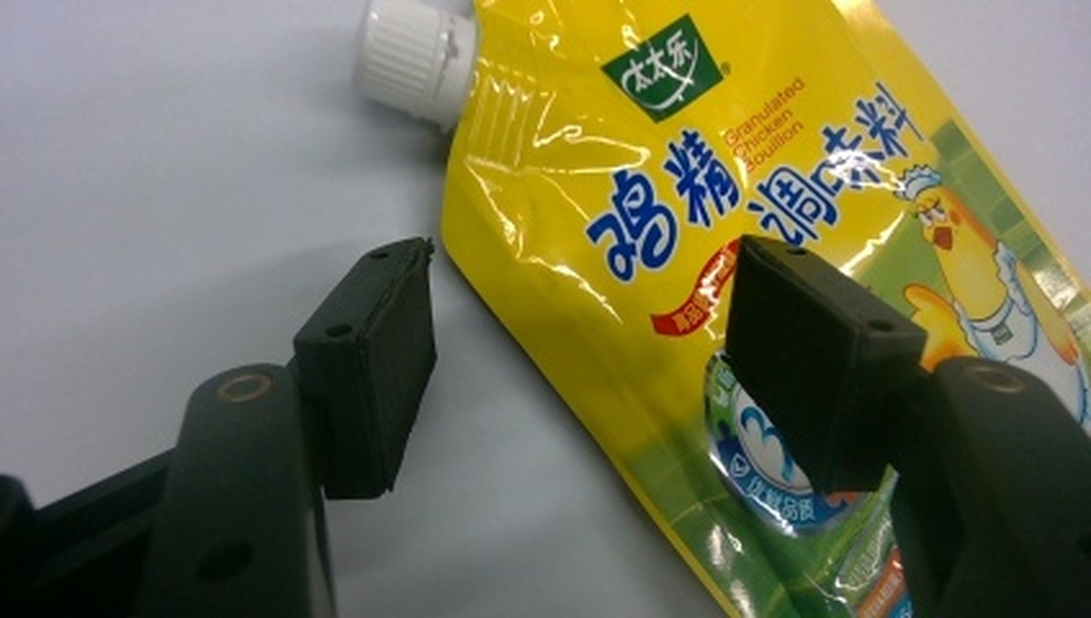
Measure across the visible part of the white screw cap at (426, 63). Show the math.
Real size: about 2.1 cm
Edge pixels: (360, 40), (472, 79)
Size in pixels = sqrt((472 - 360)^2 + (79 - 40)^2) = 119 px
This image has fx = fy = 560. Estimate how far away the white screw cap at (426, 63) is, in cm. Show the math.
Distance = focal length * real size / size in pixels = 560 * 2.1 / 119 = 9.9 cm
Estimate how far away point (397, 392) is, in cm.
8.0
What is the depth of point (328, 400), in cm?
7.1
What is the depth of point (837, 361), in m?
0.076
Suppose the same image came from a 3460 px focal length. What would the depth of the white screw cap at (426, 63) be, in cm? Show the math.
Distance = focal length * real size / size in pixels = 3460 * 2.1 / 119 = 61.1 cm
